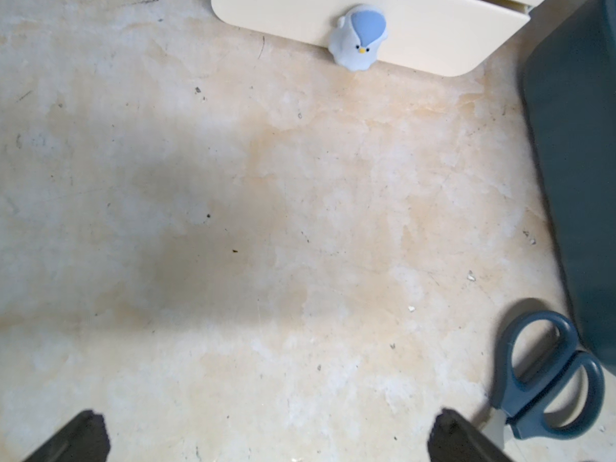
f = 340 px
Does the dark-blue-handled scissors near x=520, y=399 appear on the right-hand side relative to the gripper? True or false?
True.

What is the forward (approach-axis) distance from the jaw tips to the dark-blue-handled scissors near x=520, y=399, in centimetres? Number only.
6.8

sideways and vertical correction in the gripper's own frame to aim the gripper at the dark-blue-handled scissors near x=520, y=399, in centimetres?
right: 13.6 / down: 7.6

